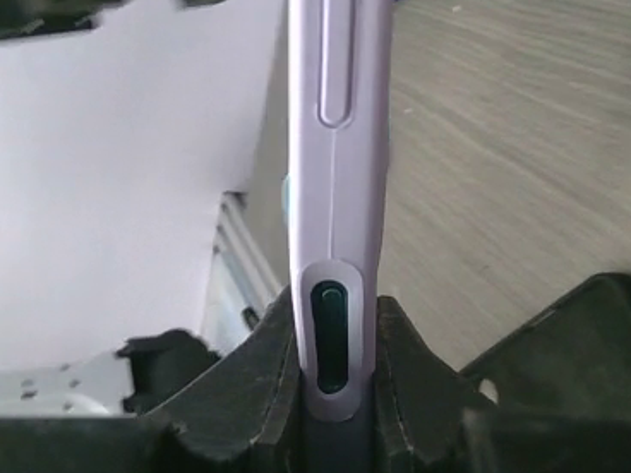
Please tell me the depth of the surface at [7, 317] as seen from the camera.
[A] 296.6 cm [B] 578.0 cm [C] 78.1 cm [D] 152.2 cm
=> [C] 78.1 cm
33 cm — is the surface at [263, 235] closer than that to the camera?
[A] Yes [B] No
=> [B] No
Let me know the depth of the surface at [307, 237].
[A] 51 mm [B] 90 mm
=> [B] 90 mm
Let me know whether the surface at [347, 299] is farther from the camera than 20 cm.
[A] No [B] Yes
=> [A] No
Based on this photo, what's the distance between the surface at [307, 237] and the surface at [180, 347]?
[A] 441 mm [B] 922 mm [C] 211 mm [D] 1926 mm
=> [A] 441 mm
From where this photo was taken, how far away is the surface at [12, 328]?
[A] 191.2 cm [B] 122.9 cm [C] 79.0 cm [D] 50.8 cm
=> [C] 79.0 cm
